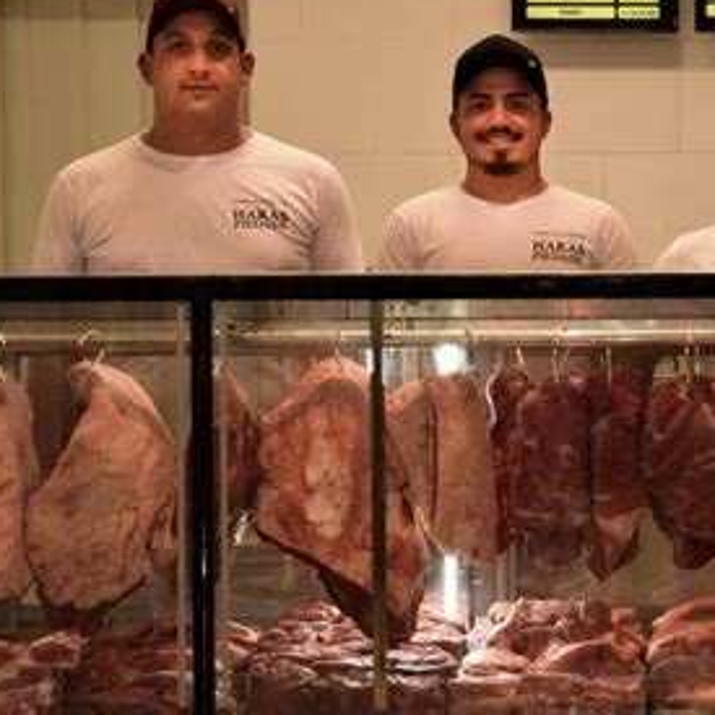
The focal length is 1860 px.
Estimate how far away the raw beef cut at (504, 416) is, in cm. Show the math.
Edges: (520, 361), (499, 547)
Actual span ≈ 27.5 cm
Apparent span = √((520 − 499)² + (547 − 361)²) = 187 px
Depth = focal length × actual span / apparent span = 1860 × 27.5 / 187 = 273.5 cm
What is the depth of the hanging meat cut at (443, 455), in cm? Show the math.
Edges: (437, 375), (464, 558)
Actual span ≈ 26.8 cm
Apparent span = √((464 − 437)² + (558 − 375)²) = 185 px
Depth = focal length × actual span / apparent span = 1860 × 26.8 / 185 = 269.4 cm
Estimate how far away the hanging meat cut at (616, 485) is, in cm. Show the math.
Edges: (613, 365), (609, 576)
Actual span ≈ 31.4 cm
Apparent span = √((613 − 609)² + (576 − 365)²) = 211 px
Depth = focal length × actual span / apparent span = 1860 × 31.4 / 211 = 276.8 cm
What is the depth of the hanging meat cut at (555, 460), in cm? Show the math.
Edges: (550, 376), (548, 567)
Actual span ≈ 28.2 cm
Apparent span = √((550 − 548)² + (567 − 376)²) = 191 px
Depth = focal length × actual span / apparent span = 1860 × 28.2 / 191 = 274.6 cm
